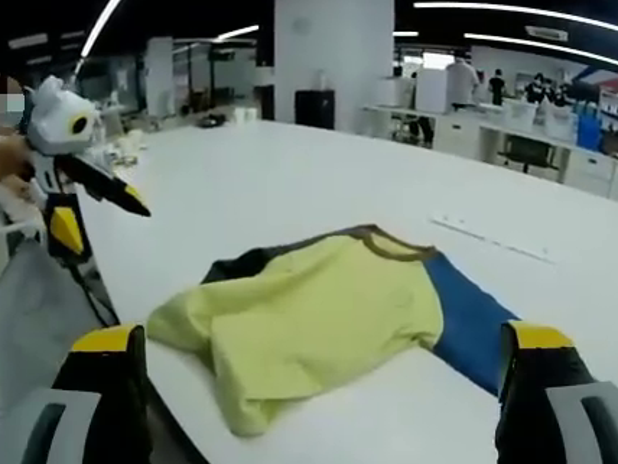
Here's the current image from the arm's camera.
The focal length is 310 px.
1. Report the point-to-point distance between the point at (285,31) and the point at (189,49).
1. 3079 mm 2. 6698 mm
1
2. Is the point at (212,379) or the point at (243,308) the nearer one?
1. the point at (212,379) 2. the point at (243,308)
1
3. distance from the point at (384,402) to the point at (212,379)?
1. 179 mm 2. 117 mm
1
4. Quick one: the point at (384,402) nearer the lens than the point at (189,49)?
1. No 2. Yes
2
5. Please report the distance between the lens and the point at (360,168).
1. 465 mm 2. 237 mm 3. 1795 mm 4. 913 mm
4
